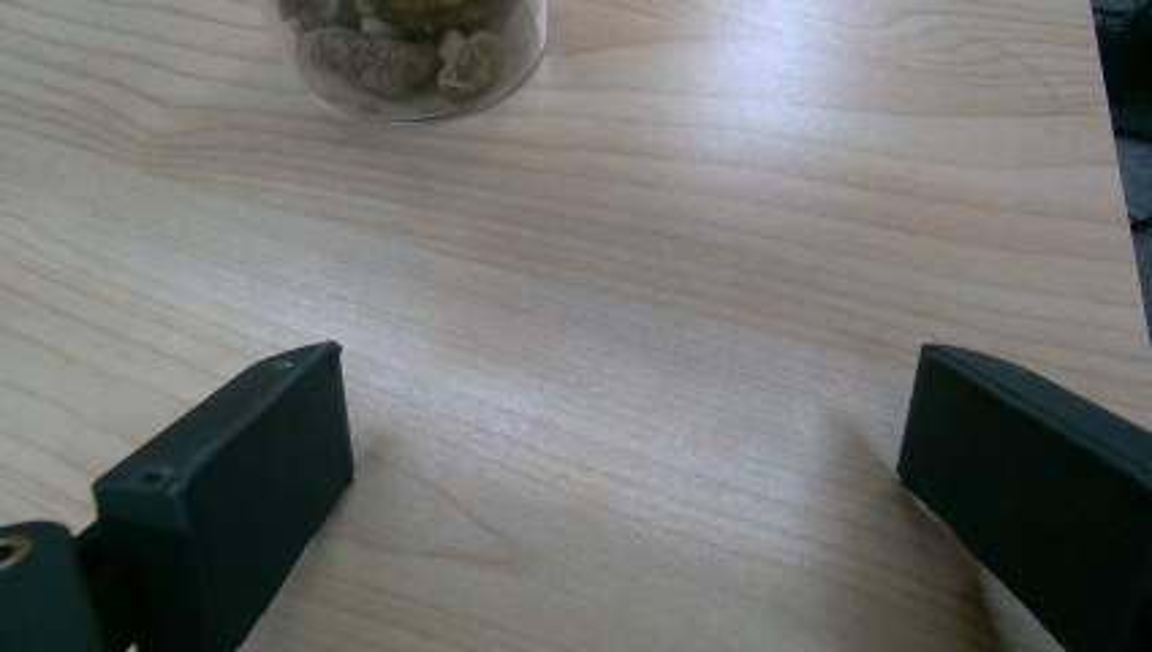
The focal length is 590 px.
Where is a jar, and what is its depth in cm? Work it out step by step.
Pixel: (398, 61)
Opposite edges: (289, 61), (536, 61)
Apparent size = 536 - 289 = 247 px
True size ≈ 5.5 cm
Depth = focal length × true size / apparent size = 590 × 5.5 / 247 = 13.1 cm
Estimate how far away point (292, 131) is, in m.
0.132
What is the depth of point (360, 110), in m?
0.132
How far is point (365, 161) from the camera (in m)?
0.128
